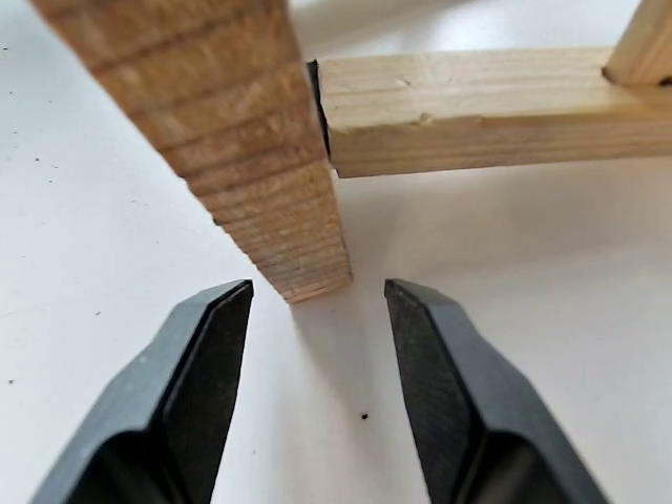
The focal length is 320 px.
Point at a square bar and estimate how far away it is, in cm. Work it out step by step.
Pixel: (473, 110)
Edges: (492, 51), (500, 165)
Size in pixels = √((500 − 492)² + (165 − 51)²) = 114 px
Physical size ≈ 3.6 cm
Distance = focal length × physical size ÷ size in pixels = 320 × 3.6 ÷ 114 = 10.1 cm
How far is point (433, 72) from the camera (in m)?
0.100
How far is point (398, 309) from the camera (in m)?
0.092
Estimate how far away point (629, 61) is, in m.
0.096
